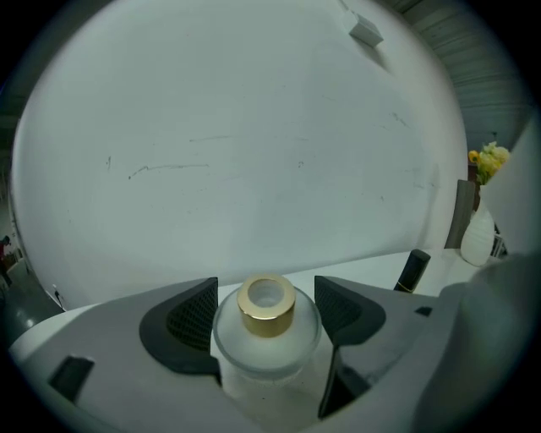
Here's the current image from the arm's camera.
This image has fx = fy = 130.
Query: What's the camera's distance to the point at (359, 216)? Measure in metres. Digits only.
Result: 0.206
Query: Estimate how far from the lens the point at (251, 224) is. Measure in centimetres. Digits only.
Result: 17.6
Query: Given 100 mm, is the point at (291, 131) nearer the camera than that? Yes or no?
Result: No.
